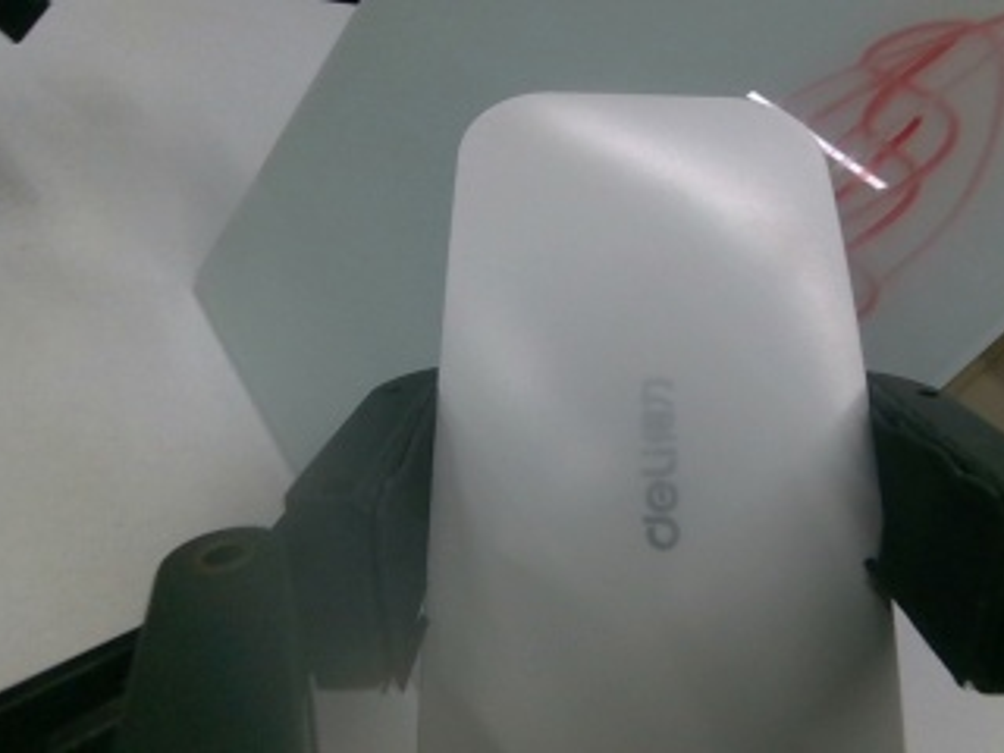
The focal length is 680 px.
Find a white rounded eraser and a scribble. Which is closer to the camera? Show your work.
White rounded eraser: at (660, 619), depth ≈ 7.9 cm
Scribble: at (905, 114), depth ≈ 14.5 cm
Depths: 7.9 < 14.5
Closer: white rounded eraser
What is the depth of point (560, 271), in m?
0.090
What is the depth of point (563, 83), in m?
0.186
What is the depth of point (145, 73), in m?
0.360
